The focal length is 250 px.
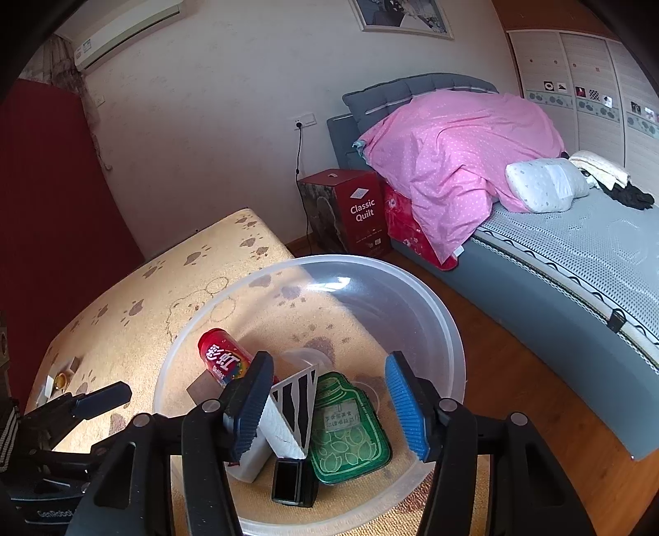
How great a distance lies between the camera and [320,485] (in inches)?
4.49

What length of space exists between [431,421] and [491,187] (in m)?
1.022

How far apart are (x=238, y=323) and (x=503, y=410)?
877mm

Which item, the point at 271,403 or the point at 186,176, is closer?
the point at 271,403

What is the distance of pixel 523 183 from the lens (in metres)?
0.736

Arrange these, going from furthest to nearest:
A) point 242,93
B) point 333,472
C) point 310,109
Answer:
point 310,109 → point 242,93 → point 333,472

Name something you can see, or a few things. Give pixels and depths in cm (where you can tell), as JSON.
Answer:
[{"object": "pink quilt", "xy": [453, 153], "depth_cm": 78.7}, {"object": "small black box", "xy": [290, 480], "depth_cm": 10.3}, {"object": "clear plastic bowl", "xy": [445, 330]}, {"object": "green bottle-shaped tin", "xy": [350, 429], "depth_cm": 12.1}, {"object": "wooden floor", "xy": [515, 371], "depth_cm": 73.6}]

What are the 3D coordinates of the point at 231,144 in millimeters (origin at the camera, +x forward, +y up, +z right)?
(1350, 940, -637)

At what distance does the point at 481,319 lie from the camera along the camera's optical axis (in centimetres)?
96.4

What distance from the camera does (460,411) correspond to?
0.228 ft

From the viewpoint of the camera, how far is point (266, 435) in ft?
0.407

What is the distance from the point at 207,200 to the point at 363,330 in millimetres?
1639

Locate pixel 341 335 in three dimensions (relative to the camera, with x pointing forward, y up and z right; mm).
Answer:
(204, -36, 8)

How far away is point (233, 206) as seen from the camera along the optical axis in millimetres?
1552

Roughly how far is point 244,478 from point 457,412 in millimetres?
125

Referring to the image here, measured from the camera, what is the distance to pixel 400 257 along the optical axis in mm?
1434

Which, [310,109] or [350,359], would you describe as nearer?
[350,359]

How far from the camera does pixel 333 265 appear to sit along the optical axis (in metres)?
0.232
